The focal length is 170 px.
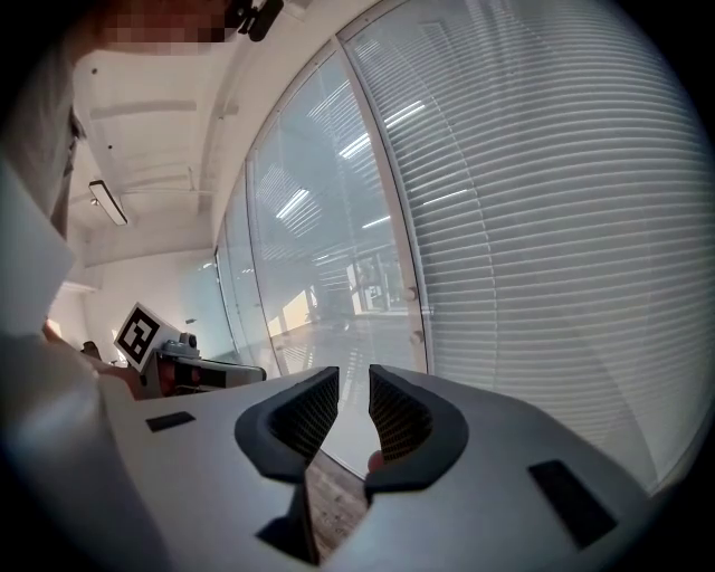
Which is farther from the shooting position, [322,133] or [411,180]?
[322,133]

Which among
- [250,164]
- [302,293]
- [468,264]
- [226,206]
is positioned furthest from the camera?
[226,206]

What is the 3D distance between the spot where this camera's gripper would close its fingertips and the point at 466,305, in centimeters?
33.1

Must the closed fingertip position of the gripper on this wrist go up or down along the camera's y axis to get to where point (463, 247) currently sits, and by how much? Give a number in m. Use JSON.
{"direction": "up", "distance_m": 0.127}

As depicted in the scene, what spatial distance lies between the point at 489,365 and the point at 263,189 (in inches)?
51.42

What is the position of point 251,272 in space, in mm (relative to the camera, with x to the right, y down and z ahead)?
(-797, -81, 1186)

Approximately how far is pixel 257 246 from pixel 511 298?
128.0 centimetres

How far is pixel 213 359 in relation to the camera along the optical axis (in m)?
2.892

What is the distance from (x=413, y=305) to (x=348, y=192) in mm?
383

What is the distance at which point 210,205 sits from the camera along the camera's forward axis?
308.8cm

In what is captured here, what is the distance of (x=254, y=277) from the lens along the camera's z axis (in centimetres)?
116.8

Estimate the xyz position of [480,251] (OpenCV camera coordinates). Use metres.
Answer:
(0.255, -0.062, 0.293)

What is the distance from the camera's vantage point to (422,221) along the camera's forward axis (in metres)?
0.363

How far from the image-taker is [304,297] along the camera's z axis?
28.76 inches

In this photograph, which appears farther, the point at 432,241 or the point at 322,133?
the point at 322,133

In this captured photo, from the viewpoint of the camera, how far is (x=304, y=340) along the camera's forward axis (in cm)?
79.7

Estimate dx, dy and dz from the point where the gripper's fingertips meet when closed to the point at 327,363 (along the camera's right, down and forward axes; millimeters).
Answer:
(-113, 304, 588)

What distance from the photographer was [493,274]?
0.928ft

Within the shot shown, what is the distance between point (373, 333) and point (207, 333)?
415.2cm

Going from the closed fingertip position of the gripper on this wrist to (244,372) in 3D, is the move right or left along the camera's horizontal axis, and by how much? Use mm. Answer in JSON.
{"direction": "left", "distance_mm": 111}

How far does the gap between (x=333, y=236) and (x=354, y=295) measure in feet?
0.691

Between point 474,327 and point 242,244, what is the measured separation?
5.361 ft

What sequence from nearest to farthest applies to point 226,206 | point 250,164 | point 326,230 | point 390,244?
point 390,244 < point 326,230 < point 250,164 < point 226,206

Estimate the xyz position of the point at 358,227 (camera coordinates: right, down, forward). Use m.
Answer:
(0.009, -0.162, 0.481)

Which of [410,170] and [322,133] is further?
[322,133]

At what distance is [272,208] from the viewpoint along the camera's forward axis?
838mm

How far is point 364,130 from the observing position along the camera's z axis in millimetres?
402
